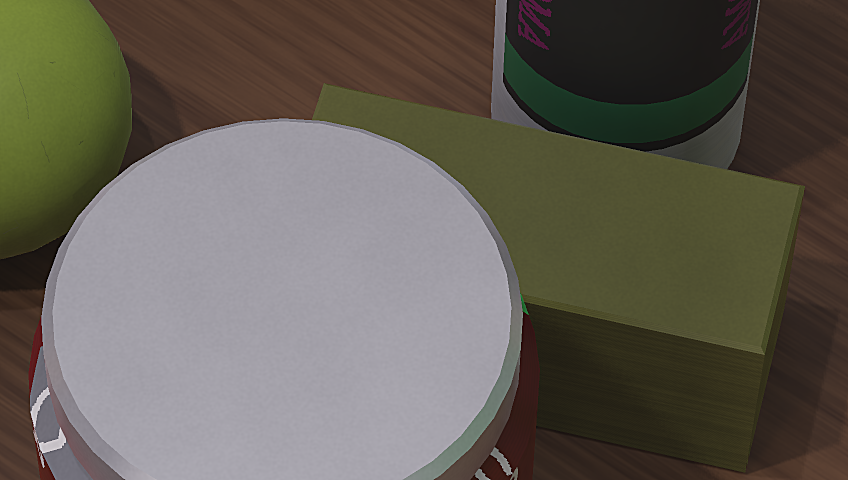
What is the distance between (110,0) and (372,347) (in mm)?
215

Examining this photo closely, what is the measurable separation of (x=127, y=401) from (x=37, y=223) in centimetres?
14.1

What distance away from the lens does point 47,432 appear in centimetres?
64.6

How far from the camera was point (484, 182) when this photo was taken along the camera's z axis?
0.747 metres

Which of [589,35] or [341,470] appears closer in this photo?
[341,470]

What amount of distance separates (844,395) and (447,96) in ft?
0.358

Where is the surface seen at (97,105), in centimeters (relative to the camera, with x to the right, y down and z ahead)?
(-6.5, -2.7, 76.1)

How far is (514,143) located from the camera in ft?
2.469

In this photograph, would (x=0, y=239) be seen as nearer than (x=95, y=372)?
No

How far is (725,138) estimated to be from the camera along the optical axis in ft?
2.583

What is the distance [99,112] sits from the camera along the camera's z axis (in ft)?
2.498

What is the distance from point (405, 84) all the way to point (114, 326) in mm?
194

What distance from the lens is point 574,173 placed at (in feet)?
2.456

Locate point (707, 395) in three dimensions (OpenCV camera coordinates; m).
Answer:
(0.055, 0.030, 0.745)

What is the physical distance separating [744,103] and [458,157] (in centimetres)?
7.3

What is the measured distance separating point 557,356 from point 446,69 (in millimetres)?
97

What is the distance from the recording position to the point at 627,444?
76.8cm

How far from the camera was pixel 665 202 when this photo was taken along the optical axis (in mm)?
745

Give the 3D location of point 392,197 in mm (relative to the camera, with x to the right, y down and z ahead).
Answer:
(-5, -7, 651)

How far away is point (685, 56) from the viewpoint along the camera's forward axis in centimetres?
74.8
